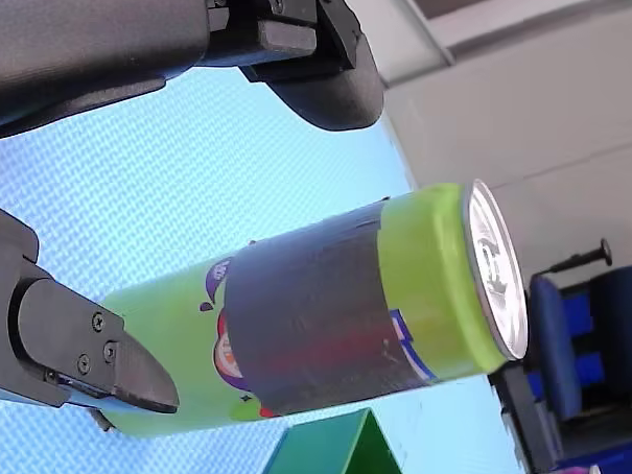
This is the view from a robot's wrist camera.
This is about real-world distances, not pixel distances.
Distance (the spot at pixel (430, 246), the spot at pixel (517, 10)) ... 8.1 ft
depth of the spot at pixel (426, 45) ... 8.0 ft
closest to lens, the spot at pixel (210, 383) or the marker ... No marker in view
